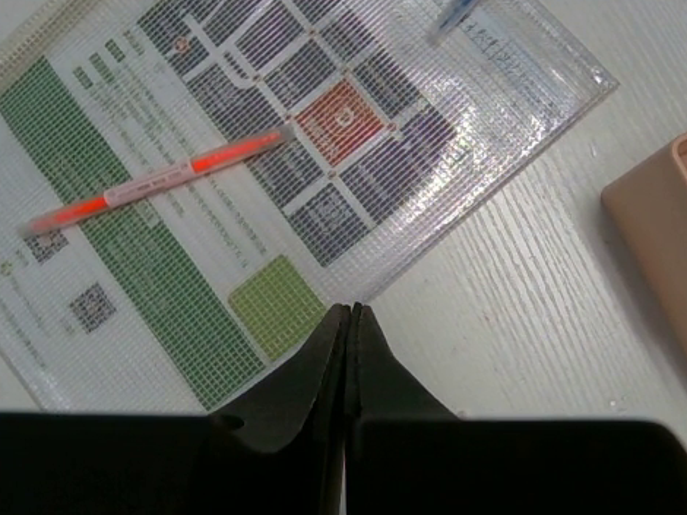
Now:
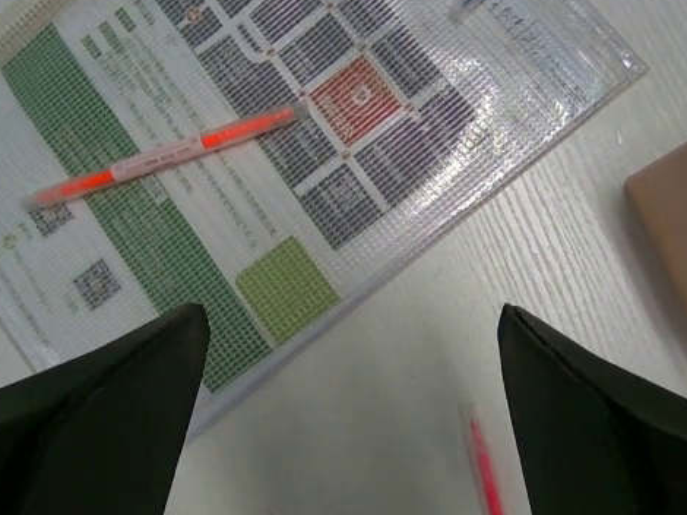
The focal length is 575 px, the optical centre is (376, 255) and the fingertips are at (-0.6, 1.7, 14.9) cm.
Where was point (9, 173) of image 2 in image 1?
[4, 202]
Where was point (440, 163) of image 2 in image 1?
[423, 180]
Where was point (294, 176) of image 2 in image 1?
[282, 196]
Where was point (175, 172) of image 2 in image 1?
[167, 196]
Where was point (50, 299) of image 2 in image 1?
[47, 323]
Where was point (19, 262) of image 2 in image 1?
[16, 288]
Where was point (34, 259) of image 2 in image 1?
[30, 285]
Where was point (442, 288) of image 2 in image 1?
[428, 301]
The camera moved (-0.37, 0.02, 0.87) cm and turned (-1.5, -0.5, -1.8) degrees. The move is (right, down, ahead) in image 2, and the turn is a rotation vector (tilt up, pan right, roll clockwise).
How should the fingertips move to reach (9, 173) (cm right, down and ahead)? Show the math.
In image 1: (4, 202)
Lens distortion: small
Corrected for the turn = (4, 202) rotated by (1.5, 0.5, 1.8) degrees = (12, 176)
Parallax in x = 12 − 9 = 3 px, too small to triangulate
Depth by eye ≈ 29.8 cm
Right of the camera ≈ -19.3 cm
Down from the camera ≈ -4.3 cm
Offset = (right, down, depth) − fingertips = (-19.3, -4.3, 29.8) − (-0.6, 1.7, 14.9) = (-18.7, -6.0, 14.9) cm
Between the fingers? no
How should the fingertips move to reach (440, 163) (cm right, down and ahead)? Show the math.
In image 1: (423, 180)
Lens distortion: small
Corrected for the turn = (423, 180) rotated by (1.5, 0.5, 1.8) degrees = (431, 166)
Parallax in x = 431 − 440 = -9 px, too small to triangulate
Depth by eye ≈ 27.0 cm
Right of the camera = (x − centre x) × depth / focal length = (440 − 376) × 27.0 / 575 = 3.0 cm
Down from the camera = (y − centre y) × depth / focal length = (163 − 255) × 27.0 / 575 = -4.3 cm
Offset = (right, down, depth) − fingertips = (3.0, -4.3, 27.0) − (-0.6, 1.7, 14.9) = (3.6, -6.0, 12.1) cm
Between the fingers? no
